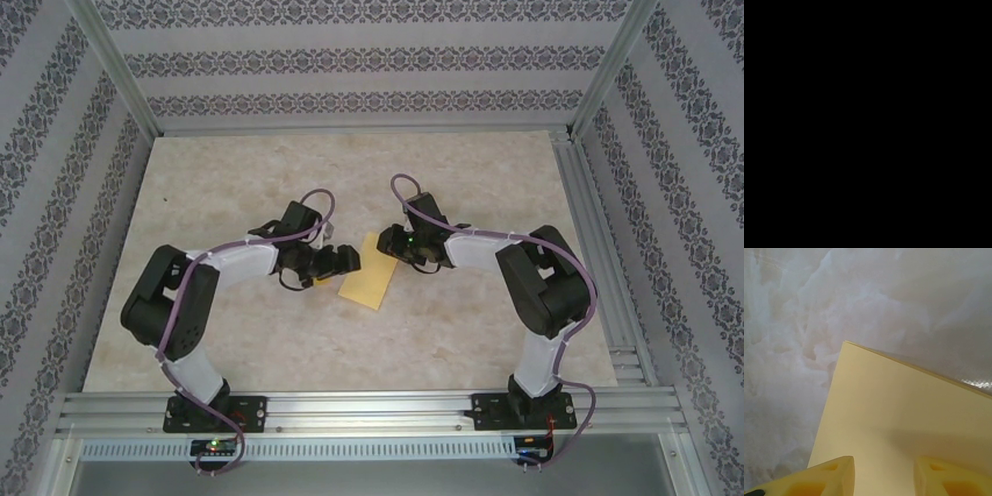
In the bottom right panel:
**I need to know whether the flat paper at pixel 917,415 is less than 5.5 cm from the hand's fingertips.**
yes

